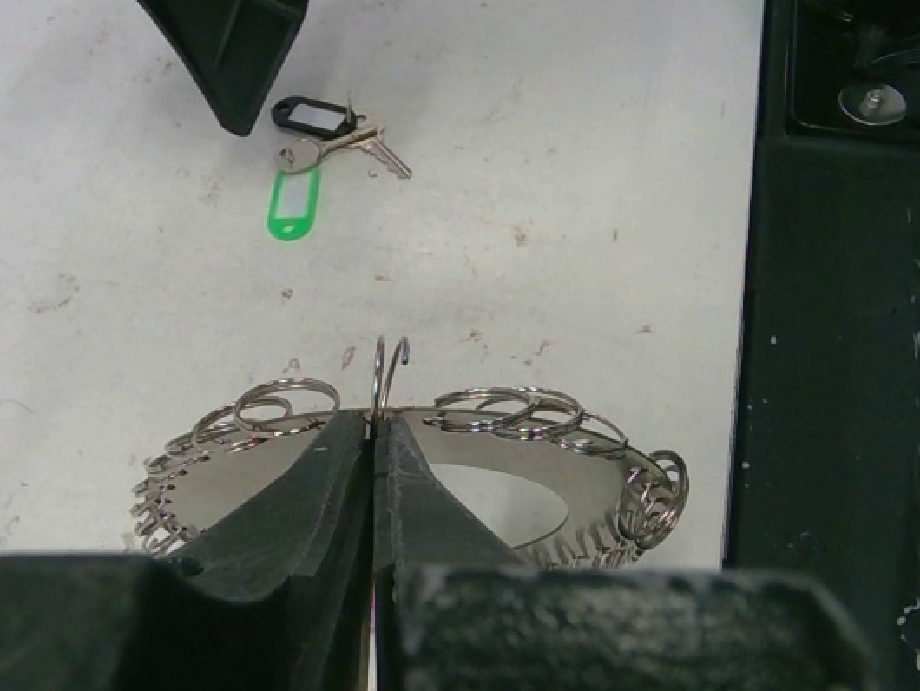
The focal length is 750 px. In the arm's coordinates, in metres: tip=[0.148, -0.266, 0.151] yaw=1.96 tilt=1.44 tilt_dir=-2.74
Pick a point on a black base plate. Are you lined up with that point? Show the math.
Black base plate: at (919, 438)
Spot straight below the gripper: (417, 595)
Gap right in the picture ≈ 0.190 m
Gap up in the picture ≈ 0.054 m
Picture right, in the arm's axes = (cos(yaw), sin(yaw)) = (cos(1.96), sin(1.96)) = (-0.379, 0.925)
Picture up, in the arm's axes = (-sin(yaw), cos(yaw)) = (-0.925, -0.379)
Move = gap right × picture right + gap up × picture up = 0.190 × (-0.379, 0.925) + 0.054 × (-0.925, -0.379) = (-0.122, 0.155) m
Target = tip + move = (0.148, -0.266) + (-0.122, 0.155) = (0.026, -0.111) m
Length of the move = √((-0.122)² + 0.155²) = 0.197 m
Lined up (within 0.02 m)? 0.197 ≥ 0.02, so no
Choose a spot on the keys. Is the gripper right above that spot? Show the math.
Keys: at (327, 144)
Spot straight below the gripper: (417, 595)
Gap right in the picture ≈ -0.045 m
Gap up in the picture ≈ 0.222 m
Picture right, in the arm's axes = (cos(yaw), sin(yaw)) = (cos(1.96), sin(1.96)) = (-0.379, 0.925)
Picture up, in the arm's axes = (-sin(yaw), cos(yaw)) = (-0.925, -0.379)
Move = gap right × picture right + gap up × picture up = -0.045 × (-0.379, 0.925) + 0.222 × (-0.925, -0.379) = (-0.188, -0.126) m
Target = tip + move = (0.148, -0.266) + (-0.188, -0.126) = (-0.040, -0.392) m
Length of the move = √((-0.188)² + (-0.126)²) = 0.226 m
Lined up (within 0.02 m)? 0.226 ≥ 0.02, so no
